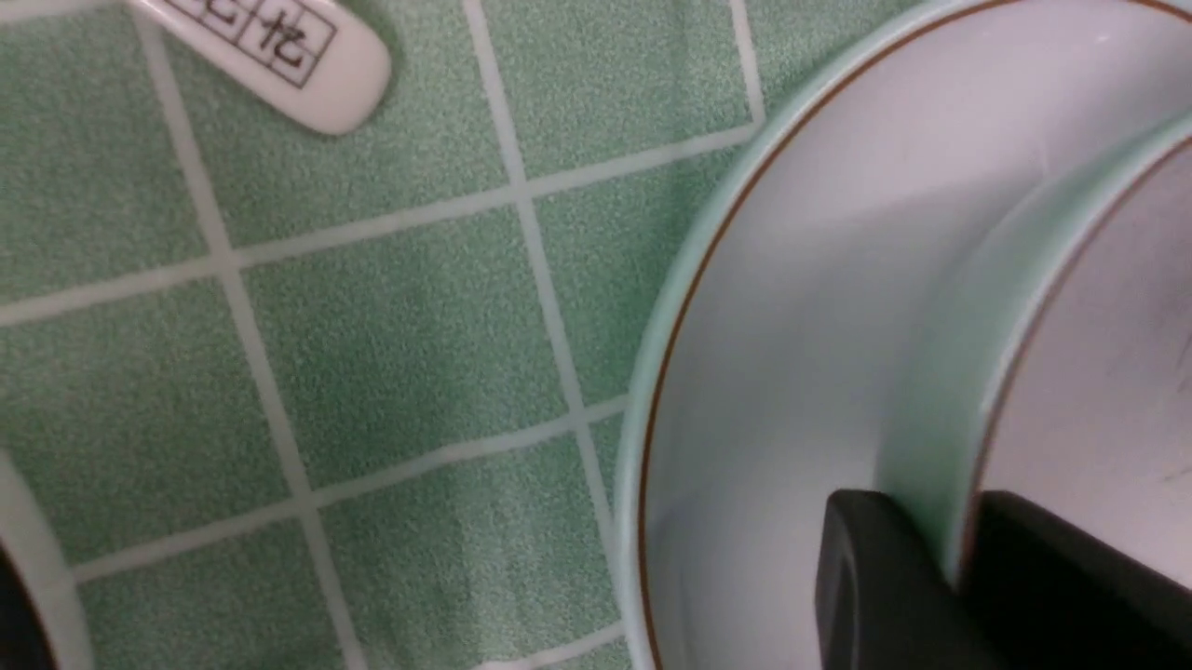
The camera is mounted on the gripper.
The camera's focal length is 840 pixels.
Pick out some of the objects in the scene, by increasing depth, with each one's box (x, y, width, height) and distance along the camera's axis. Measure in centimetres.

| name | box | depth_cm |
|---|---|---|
| white chopstick rest | [129, 0, 262, 135] | 11.4 |
| white bowl | [616, 0, 576, 670] | 13.4 |

